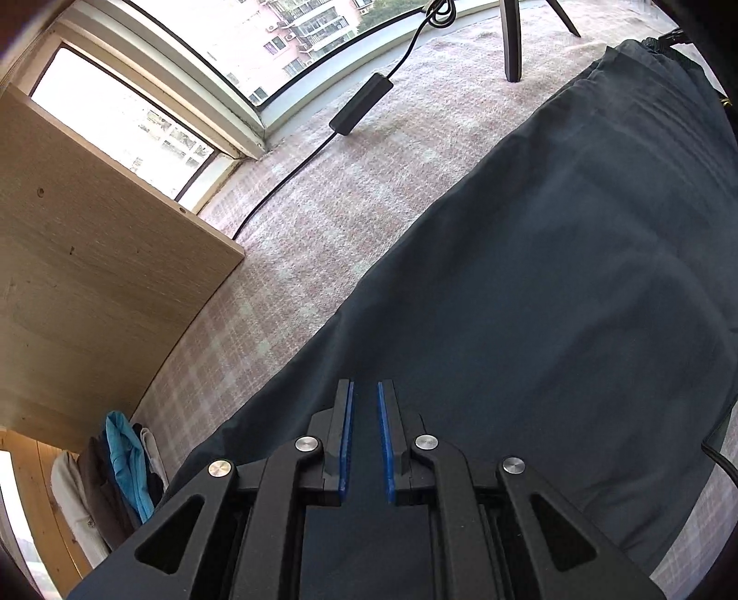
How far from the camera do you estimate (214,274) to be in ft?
0.728

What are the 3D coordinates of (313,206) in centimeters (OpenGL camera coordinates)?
(-3.9, 8.2, -20.7)

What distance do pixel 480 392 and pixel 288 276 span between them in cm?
14.9

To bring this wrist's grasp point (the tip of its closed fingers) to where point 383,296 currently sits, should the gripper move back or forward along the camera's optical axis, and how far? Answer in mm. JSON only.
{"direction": "forward", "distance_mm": 27}

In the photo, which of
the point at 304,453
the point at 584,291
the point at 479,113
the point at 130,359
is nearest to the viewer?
the point at 304,453

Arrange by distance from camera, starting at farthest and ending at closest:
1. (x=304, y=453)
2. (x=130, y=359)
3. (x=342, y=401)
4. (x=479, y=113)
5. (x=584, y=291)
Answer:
(x=130, y=359) > (x=479, y=113) > (x=584, y=291) > (x=342, y=401) > (x=304, y=453)

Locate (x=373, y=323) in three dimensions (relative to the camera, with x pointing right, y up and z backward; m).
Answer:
(0.005, -0.006, -0.157)

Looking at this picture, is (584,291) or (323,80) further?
(323,80)

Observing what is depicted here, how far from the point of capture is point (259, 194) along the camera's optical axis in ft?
0.795

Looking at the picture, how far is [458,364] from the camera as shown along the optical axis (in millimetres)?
143

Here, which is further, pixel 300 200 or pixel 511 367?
pixel 300 200

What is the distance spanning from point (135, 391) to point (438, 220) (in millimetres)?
359

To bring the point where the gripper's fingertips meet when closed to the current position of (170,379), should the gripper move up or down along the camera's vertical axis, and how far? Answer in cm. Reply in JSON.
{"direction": "down", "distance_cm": 3.3}

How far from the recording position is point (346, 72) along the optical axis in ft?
0.803

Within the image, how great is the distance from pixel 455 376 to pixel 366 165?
16.3cm

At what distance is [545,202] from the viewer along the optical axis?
0.477 feet

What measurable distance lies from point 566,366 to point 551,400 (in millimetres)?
20

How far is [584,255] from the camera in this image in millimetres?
129

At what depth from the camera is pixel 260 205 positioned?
238 millimetres

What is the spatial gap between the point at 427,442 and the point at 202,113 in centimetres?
31.6

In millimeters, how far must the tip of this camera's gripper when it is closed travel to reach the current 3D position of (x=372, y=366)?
24

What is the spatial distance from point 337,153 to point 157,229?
15.9 cm

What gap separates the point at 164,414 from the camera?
0.234 meters

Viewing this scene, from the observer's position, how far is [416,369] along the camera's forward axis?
14.8 centimetres

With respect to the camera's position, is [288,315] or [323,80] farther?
[323,80]

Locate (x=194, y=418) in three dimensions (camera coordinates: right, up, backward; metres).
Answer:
(-0.153, -0.096, -0.213)

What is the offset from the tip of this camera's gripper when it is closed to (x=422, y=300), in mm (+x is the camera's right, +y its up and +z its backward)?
(33, 42, -26)
